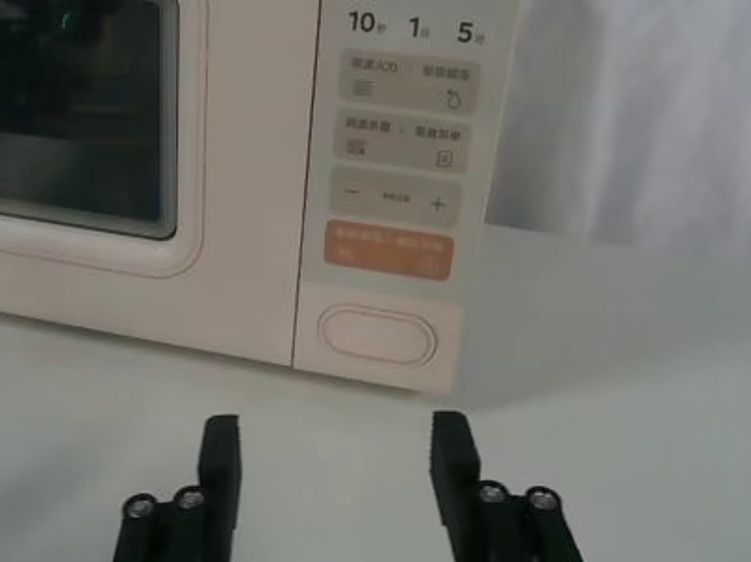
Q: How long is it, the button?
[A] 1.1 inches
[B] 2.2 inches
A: [B] 2.2 inches
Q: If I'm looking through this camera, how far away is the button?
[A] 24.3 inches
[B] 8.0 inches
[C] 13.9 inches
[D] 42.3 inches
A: [C] 13.9 inches
